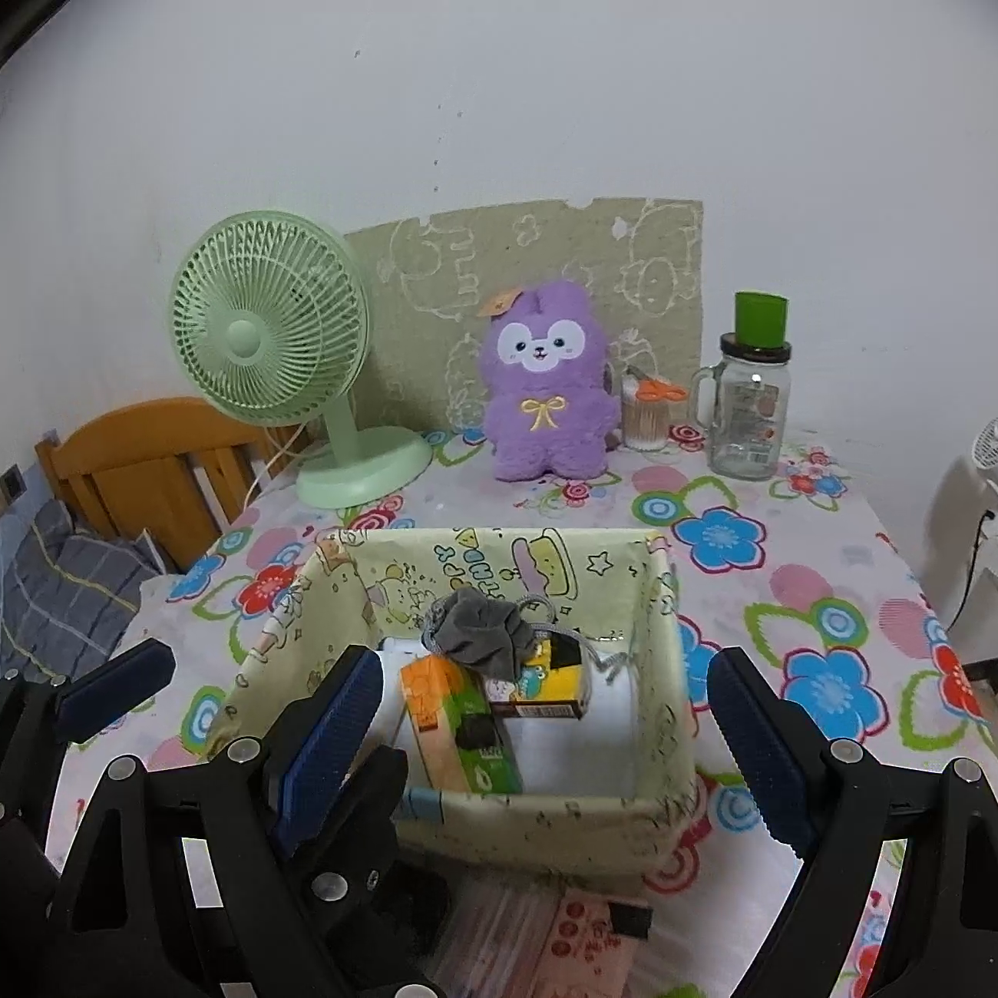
From where the picture was taken, the crumpled grey sock is about 22.4 centimetres away.
For the pale yellow fabric box versus the cotton swab tub, closer to the camera is the pale yellow fabric box.
The span of the purple plush toy from edge to edge is 12.3 centimetres.
Of the green lid and the purple plush toy, the more distant from the viewpoint is the purple plush toy.
